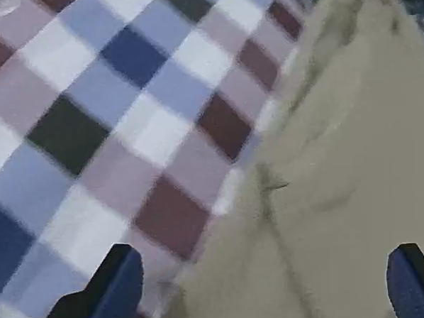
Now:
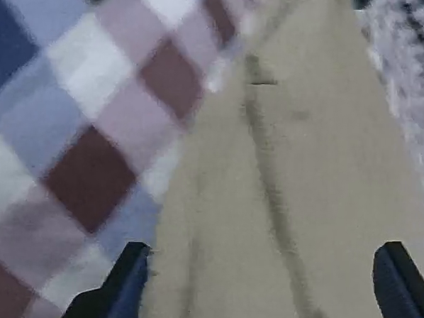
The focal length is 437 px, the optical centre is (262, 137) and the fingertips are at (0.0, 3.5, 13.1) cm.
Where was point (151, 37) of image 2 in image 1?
[143, 184]
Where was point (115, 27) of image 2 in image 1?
[103, 189]
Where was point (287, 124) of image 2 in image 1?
[307, 223]
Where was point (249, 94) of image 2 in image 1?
[265, 202]
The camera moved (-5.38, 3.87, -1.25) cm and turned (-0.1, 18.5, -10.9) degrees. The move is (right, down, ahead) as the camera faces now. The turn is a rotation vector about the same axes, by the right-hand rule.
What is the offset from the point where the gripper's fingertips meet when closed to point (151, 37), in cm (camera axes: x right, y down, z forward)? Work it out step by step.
In image 1: (143, 184)
Lens distortion: small
With the camera's turn undone = (143, 184) rotated by (0.1, -18.5, 10.9) degrees = (-37, 149)
Disparity in x = -37 - 151 = -188 px
Pixels from centre = -37 - 262 = -299 px
Depth = (focal length * move right - pixels from centre * move ahead) / disparity = (437 * (-5.38) - (-299) * (-1.25)) / (-188) = (-2351.06 - 373.75) / (-188) = -2724.81 / (-188) = 14.5 cm
Right of the camera ≈ -3.8 cm
Down from the camera ≈ -3.5 cm
Offset = (right, down, depth) - fingertips = (-3.8, -3.5, 14.5) - (0.0, 3.5, 13.1) = (-3.8, -7.0, 1.4) cm
Is that point where the fingertips would close? no
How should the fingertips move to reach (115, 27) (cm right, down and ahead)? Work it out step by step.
In image 1: (103, 189)
Lens distortion: large, but it has little effect on this depth
With the camera's turn undone = (103, 189) rotated by (0.1, -18.5, 10.9) degrees = (-94, 146)
Disparity in x = -94 - 115 = -209 px
Pixels from centre = -94 - 262 = -356 px
Depth = (focal length * move right - pixels from centre * move ahead) / disparity = (437 * (-5.38) - (-356) * (-1.25)) / (-209) = (-2351.06 - 445) / (-209) = -2796.06 / (-209) = 13.4 cm
Right of the camera ≈ -4.8 cm
Down from the camera ≈ -3.6 cm
Offset = (right, down, depth) - fingertips = (-4.8, -3.6, 13.4) - (0.0, 3.5, 13.1) = (-4.8, -7.1, 0.3) cm
Is that point where the fingertips would close? no
